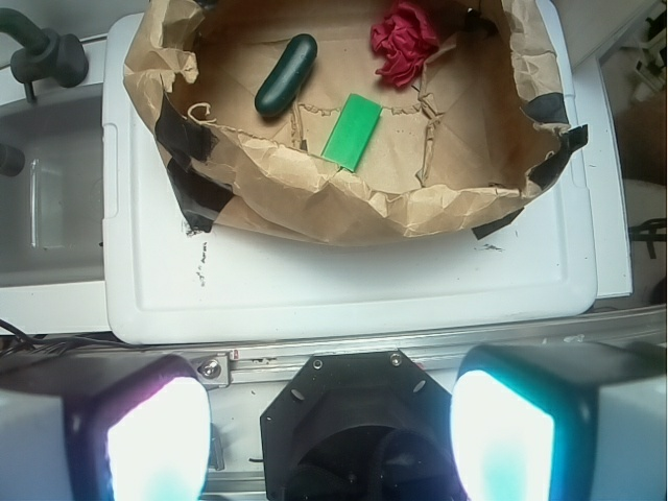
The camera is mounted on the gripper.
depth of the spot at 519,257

10.8 in

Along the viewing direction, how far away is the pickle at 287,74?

10.3 in

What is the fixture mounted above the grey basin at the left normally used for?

Dispensing water

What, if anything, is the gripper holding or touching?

The gripper does not appear to be holding or touching anything.

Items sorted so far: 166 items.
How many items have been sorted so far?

A total of 166 items have been sorted so far.

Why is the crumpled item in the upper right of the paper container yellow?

It is not yellow; it is red.

